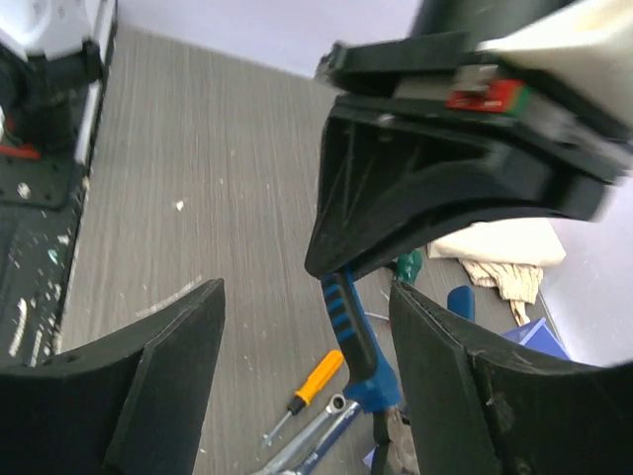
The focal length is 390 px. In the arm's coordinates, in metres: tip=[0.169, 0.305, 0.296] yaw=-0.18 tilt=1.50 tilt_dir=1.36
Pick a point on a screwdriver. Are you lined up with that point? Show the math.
Screwdriver: at (330, 363)
Where the gripper would land if lowered vertically: (178, 420)
Gap right in the image ≈ 0.148 m
Gap up in the image ≈ 0.069 m
Image right, in the arm's axes = (cos(yaw), sin(yaw)) = (cos(-0.18), sin(-0.18)) = (0.984, -0.179)
Image up, in the arm's axes = (-sin(yaw), cos(yaw)) = (0.179, 0.984)
Move = gap right * image right + gap up * image up = 0.148 * (0.984, -0.179) + 0.069 * (0.179, 0.984) = (0.158, 0.041) m
New position = tip + move = (0.169, 0.305) + (0.158, 0.041) = (0.327, 0.346) m
Length of the move = sqrt(0.158^2 + 0.041^2) = 0.163 m
Lined up (within 0.02 m)? 0.163 >= 0.02, so no
